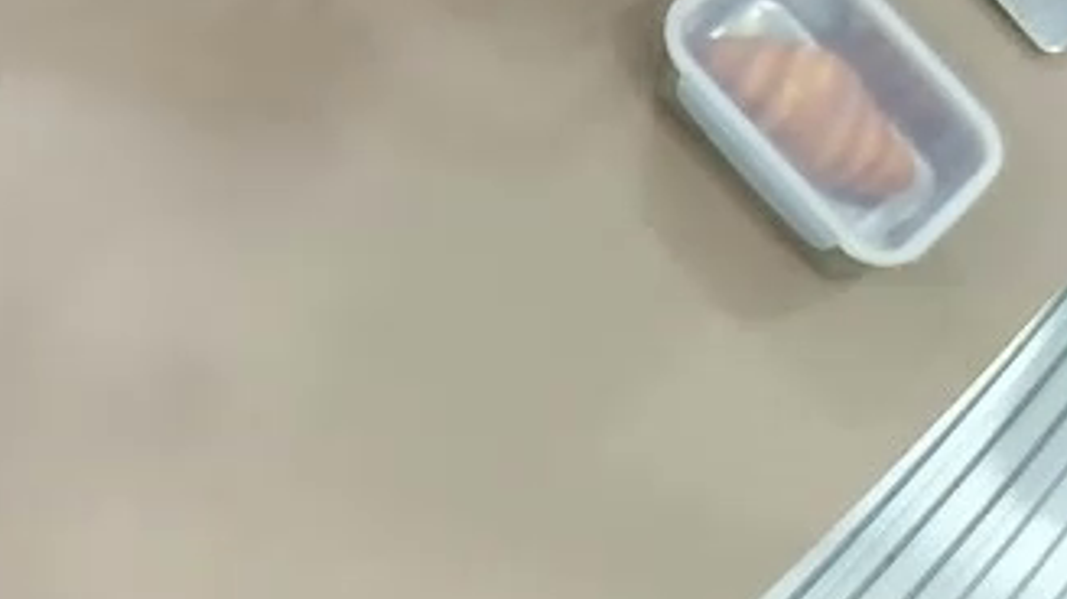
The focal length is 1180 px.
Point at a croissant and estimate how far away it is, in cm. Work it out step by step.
Location: (798, 89)
Edge pixels: (749, 37), (896, 194)
Span in the image = √((896 - 749)² + (194 - 37)²) = 215 px
Physical span ≈ 12.7 cm
Distance from the camera = focal length · physical span / span in the image = 1180 · 12.7 / 215 = 69.7 cm
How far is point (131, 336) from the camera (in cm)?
59.0
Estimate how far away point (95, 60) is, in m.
0.623
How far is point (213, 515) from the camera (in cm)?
57.6
